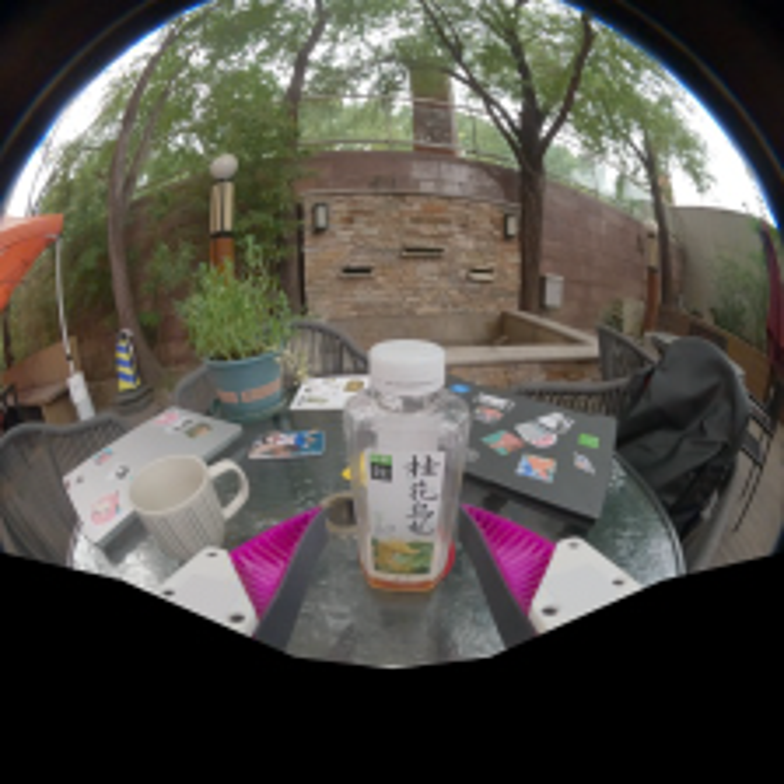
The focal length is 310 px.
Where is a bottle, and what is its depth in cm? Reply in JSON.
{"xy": [407, 435], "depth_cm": 14.6}
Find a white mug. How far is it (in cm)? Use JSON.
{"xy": [166, 491], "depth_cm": 23.1}
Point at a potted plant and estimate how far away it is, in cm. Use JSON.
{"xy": [239, 323], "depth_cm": 43.1}
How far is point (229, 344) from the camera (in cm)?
43.4
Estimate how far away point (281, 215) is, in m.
2.318
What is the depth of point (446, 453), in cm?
15.0
